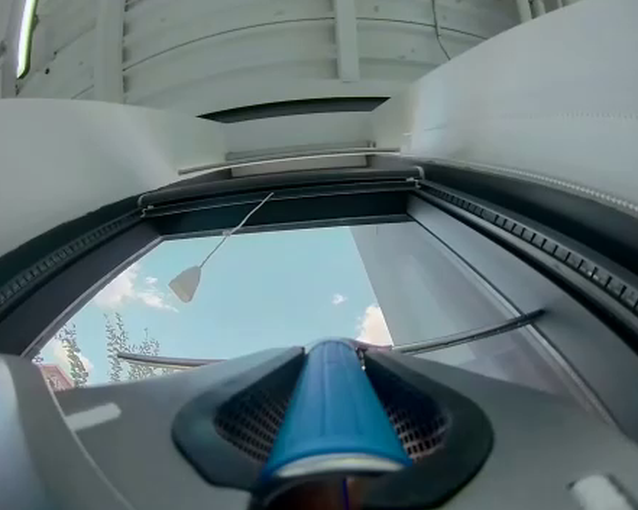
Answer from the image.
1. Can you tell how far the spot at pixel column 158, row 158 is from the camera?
55.0 centimetres
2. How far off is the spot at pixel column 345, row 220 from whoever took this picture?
49.9 centimetres
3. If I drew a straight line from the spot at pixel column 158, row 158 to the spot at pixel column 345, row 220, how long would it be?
58.6 centimetres
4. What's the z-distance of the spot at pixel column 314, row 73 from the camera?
114.0 centimetres
